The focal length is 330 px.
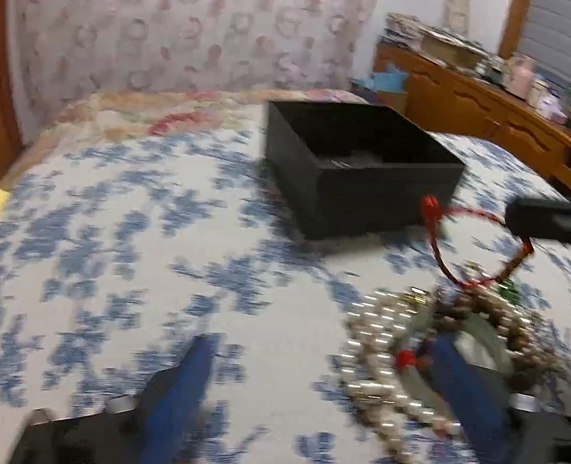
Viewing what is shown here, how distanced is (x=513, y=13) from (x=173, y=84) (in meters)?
2.16

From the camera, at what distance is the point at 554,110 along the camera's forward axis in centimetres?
103.4

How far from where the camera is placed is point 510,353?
15.0cm

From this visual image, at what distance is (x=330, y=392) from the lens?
13.9 cm

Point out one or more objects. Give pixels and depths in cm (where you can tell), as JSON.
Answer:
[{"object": "cluttered wooden dresser", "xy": [497, 104], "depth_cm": 122.3}, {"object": "black open box", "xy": [360, 167], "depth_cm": 19.0}, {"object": "red cord bracelet", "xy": [455, 247]}]

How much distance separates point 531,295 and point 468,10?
229.5cm

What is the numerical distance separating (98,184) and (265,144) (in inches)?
6.21

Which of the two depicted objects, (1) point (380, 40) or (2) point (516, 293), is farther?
(1) point (380, 40)

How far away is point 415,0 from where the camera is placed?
179.8 centimetres

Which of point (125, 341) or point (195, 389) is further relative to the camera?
point (125, 341)

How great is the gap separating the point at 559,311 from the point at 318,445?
216 millimetres

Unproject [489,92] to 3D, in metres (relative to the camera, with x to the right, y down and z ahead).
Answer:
(0.974, -0.713, 1.260)

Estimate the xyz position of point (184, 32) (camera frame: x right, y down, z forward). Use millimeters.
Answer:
(-635, -1196, 1617)

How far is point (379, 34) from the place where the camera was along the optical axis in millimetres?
1959

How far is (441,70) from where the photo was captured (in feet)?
4.97

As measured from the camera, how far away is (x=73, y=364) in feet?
0.43

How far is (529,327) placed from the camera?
0.517 feet
